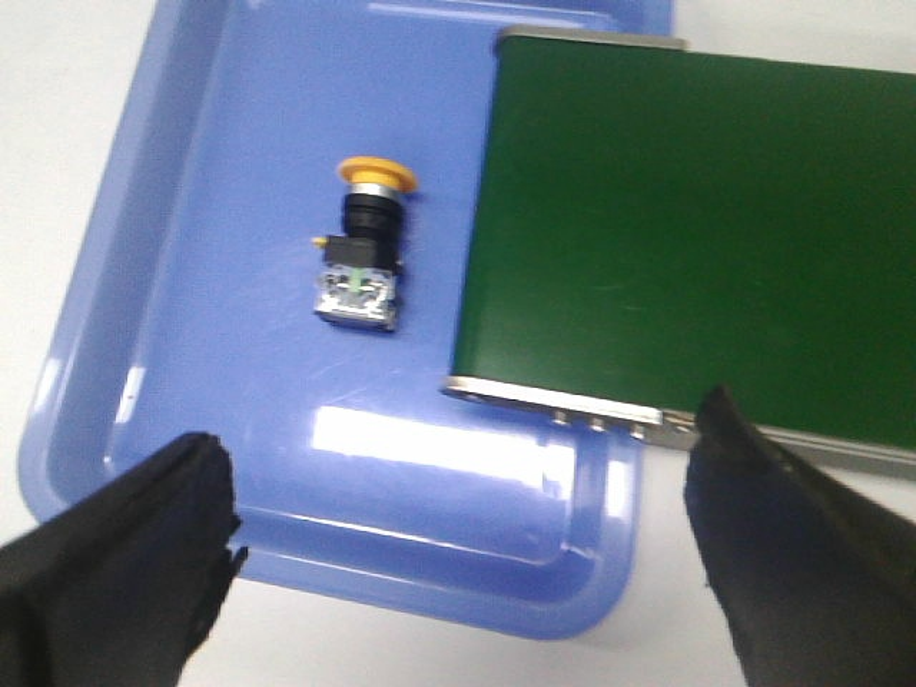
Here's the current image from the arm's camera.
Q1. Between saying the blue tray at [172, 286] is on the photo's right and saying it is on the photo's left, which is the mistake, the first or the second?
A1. the first

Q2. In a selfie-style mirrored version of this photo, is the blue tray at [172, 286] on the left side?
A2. no

